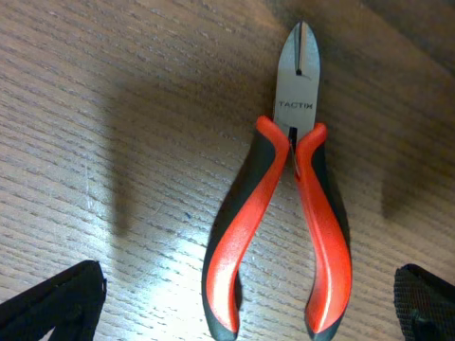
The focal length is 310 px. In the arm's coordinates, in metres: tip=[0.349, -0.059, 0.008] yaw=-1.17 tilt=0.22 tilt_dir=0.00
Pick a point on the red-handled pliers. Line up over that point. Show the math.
Red-handled pliers: at (291, 128)
Going straight down, the gripper lands at: (246, 267)
Error right in the image ≈ 0.014 m
Error up in the image ≈ 0.045 m
Image right, in the arm's axes = (cos(yaw), sin(yaw)) = (cos(-1.17), sin(-1.17)) = (0.390, -0.921)
Image up, in the arm's axes = (-sin(yaw), cos(yaw)) = (0.921, 0.390)
Move = error right × image right + error up × image up = 0.014 × (0.390, -0.921) + 0.045 × (0.921, 0.390) = (0.047, 0.005) m
New position = tip + move = (0.349, -0.059) + (0.047, 0.005) = (0.396, -0.054) m
Length of the move = √(0.047² + 0.005²) = 0.047 m
Already lined up (within 0.02 m)? 0.047 ≥ 0.02, so no
